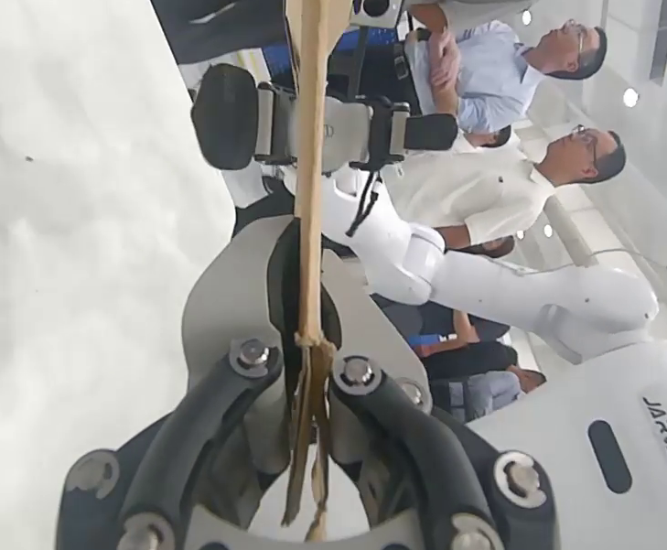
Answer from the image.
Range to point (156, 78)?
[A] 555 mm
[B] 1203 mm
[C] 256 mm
A
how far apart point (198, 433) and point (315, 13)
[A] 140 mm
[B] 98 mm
B
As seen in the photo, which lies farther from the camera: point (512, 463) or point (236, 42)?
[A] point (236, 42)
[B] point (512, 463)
A
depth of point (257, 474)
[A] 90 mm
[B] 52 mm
A
